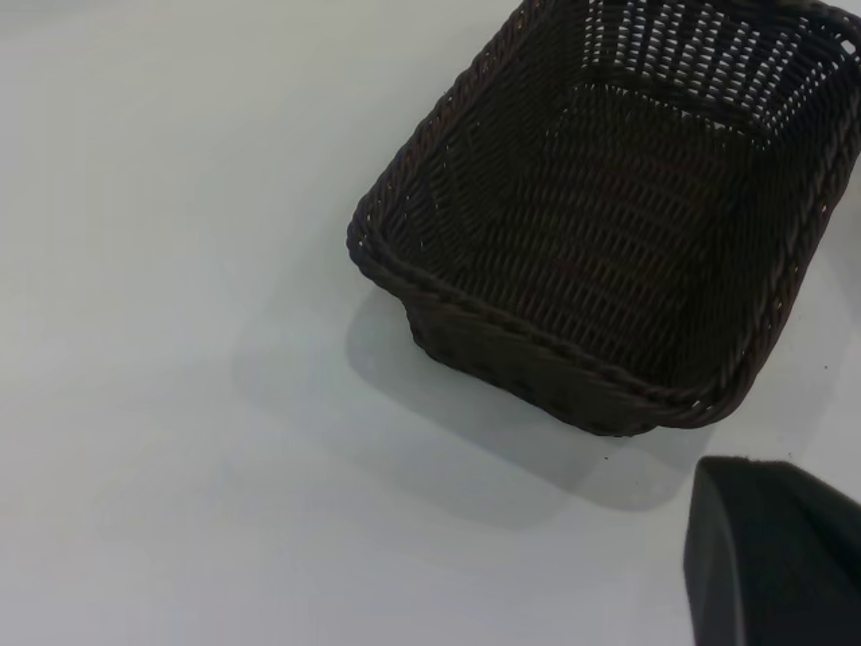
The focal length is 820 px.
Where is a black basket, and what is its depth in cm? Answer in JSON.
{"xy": [619, 229], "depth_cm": 51.4}
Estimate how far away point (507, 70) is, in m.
0.484
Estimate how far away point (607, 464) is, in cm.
46.0
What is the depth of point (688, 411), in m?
0.363
